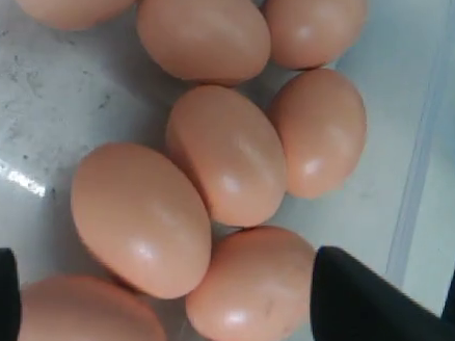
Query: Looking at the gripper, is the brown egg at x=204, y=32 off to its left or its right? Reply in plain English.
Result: Going by the photo, right.
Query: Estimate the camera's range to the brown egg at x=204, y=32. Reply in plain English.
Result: Maybe 190mm.
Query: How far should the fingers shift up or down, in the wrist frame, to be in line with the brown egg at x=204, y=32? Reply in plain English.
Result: Around 46mm up, I think.
